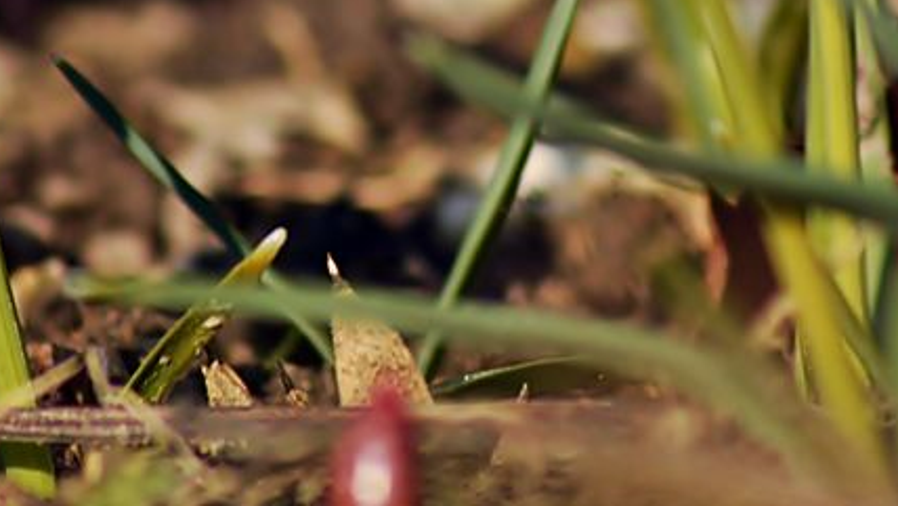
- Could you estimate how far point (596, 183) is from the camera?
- 45.9 cm
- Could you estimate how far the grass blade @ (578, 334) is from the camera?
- 30.1 cm
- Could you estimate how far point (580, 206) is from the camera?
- 45.2 cm
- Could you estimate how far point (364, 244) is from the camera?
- 44.4 cm
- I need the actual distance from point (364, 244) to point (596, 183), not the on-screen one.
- 3.2 cm
